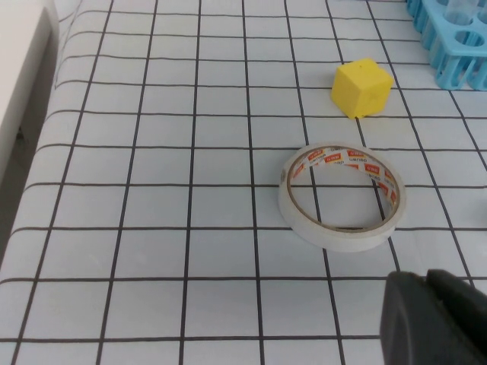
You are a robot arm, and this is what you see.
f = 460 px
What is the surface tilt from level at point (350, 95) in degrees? approximately 88 degrees
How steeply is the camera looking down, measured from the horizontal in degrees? approximately 49 degrees
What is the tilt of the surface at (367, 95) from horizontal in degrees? approximately 89 degrees
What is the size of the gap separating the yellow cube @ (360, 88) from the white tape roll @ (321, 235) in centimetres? approximately 5 centimeters
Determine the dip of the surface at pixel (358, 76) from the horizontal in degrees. approximately 2 degrees
